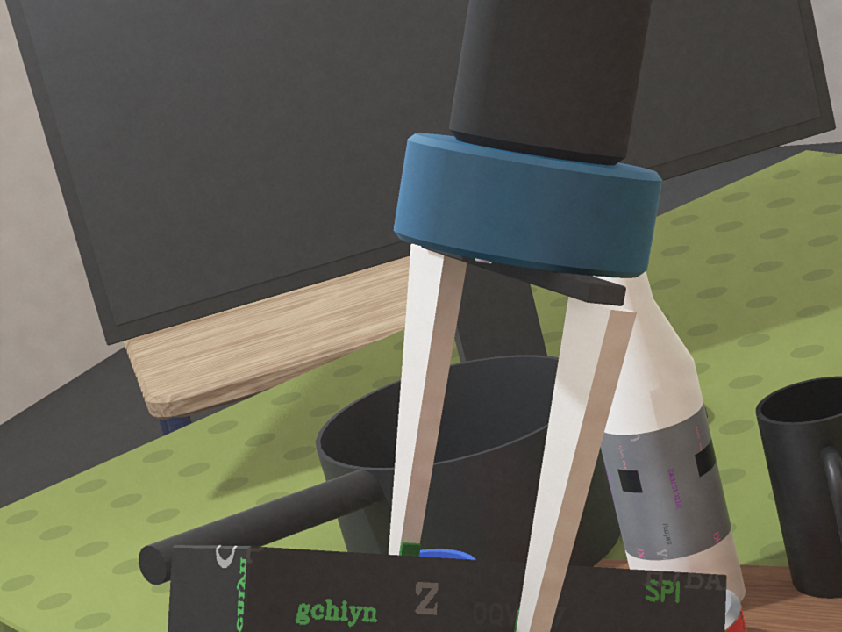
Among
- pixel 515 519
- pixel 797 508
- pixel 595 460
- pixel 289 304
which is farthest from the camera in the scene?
pixel 289 304

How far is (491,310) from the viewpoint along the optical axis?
1738 mm

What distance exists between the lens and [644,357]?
4.533 ft

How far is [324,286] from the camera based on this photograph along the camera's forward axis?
3.290 m

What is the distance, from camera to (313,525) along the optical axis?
1459 mm

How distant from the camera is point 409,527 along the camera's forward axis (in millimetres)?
838

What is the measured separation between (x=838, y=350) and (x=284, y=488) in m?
0.390

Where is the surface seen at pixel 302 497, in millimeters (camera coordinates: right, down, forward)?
(-67, 101, 1455)

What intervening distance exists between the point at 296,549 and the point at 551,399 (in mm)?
869

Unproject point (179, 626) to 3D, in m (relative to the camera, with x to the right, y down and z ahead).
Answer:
(-0.073, 0.094, 0.790)

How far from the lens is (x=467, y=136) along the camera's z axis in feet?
2.532

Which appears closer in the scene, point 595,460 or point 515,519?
point 595,460

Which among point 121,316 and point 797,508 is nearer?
point 797,508

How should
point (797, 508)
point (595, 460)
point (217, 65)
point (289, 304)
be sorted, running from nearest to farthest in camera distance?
point (595, 460) → point (797, 508) → point (217, 65) → point (289, 304)

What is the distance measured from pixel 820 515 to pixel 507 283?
1.305ft

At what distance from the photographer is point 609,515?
154.3 cm

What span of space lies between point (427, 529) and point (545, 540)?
74.4 centimetres

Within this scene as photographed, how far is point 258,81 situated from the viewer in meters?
1.656

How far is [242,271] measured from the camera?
5.530 feet

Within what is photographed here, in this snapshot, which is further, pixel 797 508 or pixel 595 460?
pixel 797 508

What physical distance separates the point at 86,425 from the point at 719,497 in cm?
317.8

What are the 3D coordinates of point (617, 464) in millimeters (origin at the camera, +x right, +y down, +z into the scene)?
(107, 80, 1405)

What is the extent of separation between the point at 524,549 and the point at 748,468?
0.191 metres
